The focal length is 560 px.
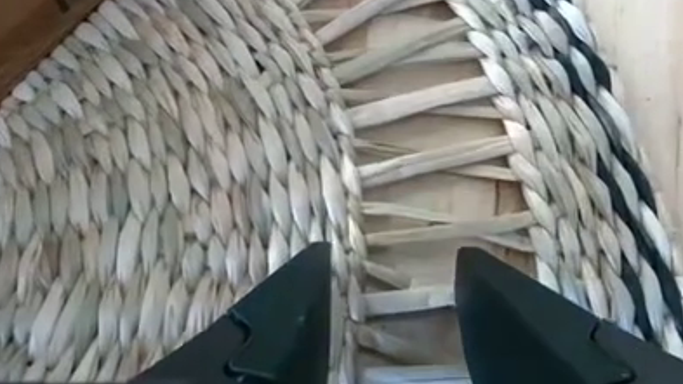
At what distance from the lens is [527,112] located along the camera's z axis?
0.421 feet

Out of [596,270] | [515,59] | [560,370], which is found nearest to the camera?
[560,370]

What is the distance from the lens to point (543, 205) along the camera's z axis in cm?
11.9

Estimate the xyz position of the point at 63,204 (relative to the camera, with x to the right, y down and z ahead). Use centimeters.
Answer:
(-5.7, 0.2, 11.6)

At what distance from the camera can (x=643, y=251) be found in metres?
0.115

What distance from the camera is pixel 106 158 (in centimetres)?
12.1

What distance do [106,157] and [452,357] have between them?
0.271 ft

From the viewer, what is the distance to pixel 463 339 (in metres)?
0.101

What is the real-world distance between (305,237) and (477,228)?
0.117ft

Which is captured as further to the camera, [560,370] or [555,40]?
[555,40]

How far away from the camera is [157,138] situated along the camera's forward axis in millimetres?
123

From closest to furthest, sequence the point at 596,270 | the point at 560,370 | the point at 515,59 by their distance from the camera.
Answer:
the point at 560,370, the point at 596,270, the point at 515,59

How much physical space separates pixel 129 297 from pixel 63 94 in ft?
0.168

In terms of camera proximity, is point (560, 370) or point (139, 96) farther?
point (139, 96)

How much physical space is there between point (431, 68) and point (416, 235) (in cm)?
4.4

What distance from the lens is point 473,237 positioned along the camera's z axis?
11.7 cm

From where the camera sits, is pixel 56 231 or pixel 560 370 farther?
pixel 56 231

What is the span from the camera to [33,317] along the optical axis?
4.22 inches

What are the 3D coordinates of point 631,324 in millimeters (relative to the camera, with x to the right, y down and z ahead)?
(57, 26, 109)

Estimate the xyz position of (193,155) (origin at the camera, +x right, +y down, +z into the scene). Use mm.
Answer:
(-32, -8, 122)

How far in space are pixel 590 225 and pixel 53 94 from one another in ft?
0.398

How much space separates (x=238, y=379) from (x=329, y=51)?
95 mm

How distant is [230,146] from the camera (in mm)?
123
